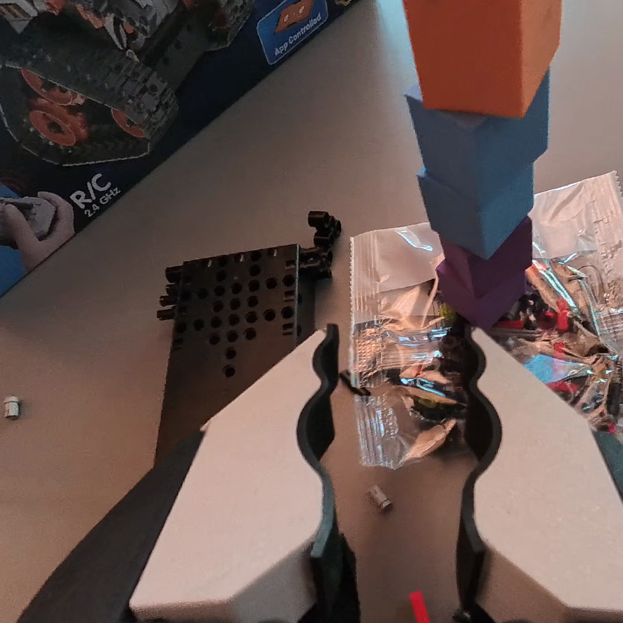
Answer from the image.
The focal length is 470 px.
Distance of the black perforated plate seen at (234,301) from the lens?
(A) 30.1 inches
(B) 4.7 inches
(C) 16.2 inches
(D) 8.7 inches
D
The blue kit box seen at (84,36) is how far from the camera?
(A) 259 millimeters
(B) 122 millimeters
A
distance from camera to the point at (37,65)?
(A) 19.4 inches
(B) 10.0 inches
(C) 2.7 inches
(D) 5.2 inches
B
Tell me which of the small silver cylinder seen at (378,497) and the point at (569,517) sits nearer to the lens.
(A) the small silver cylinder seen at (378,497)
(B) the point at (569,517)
B
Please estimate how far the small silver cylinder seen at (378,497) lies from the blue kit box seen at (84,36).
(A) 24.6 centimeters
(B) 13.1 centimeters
A
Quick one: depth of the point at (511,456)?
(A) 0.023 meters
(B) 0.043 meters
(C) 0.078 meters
C
